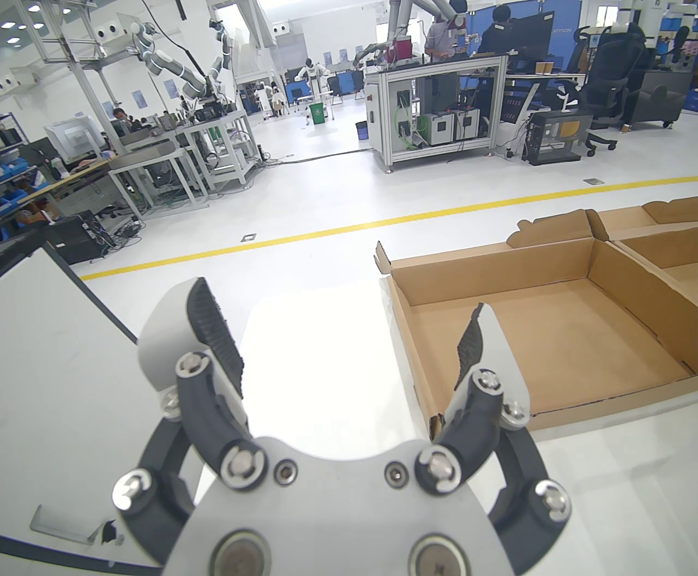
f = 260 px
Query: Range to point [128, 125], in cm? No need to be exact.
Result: 343
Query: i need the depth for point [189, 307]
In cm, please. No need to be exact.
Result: 9
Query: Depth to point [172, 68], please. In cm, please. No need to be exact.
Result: 245
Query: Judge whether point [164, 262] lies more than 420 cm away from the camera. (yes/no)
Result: no
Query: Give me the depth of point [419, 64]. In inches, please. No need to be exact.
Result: 97
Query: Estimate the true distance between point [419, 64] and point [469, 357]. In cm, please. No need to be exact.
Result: 337
